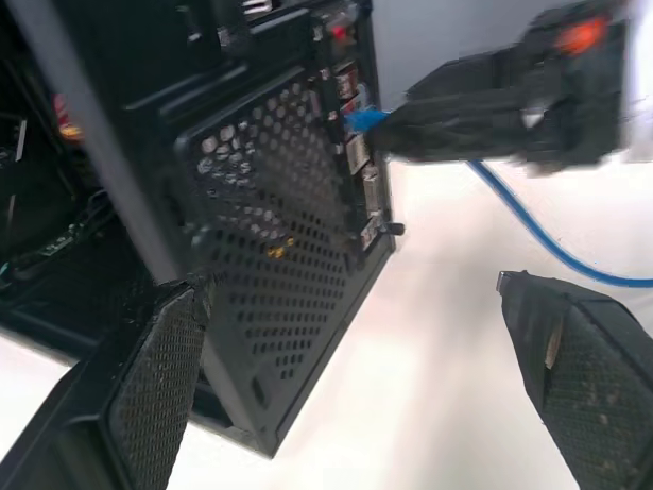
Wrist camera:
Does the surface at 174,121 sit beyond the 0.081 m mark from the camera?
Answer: Yes
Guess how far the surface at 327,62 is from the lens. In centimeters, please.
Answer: 21.5 cm
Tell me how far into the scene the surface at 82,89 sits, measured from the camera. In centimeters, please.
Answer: 11.3 cm
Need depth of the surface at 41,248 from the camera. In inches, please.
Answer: 16.4 in
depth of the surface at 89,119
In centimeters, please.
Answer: 11.7 cm
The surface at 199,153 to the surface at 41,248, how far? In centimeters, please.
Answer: 36.4 cm
